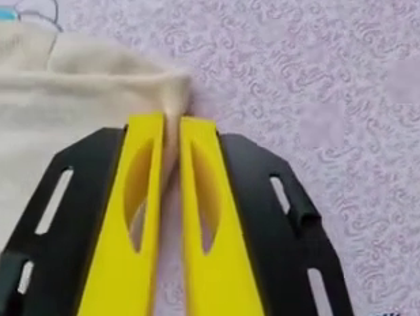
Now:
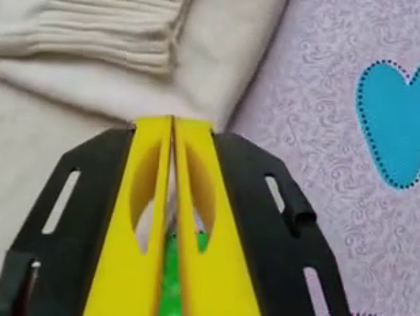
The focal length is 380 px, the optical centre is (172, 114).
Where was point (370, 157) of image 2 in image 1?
out of view
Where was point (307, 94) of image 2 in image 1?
out of view
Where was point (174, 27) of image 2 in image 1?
out of view
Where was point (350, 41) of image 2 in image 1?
out of view
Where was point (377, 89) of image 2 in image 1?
out of view
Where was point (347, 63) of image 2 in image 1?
out of view
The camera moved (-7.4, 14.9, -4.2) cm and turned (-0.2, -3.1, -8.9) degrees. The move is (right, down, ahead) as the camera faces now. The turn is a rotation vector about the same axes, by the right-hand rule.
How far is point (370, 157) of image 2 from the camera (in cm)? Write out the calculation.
In image 1: out of view, so can't triangulate
Depth ≈ 18.7 cm
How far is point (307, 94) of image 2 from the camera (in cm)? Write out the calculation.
In image 1: out of view, so can't triangulate
Depth ≈ 19.8 cm
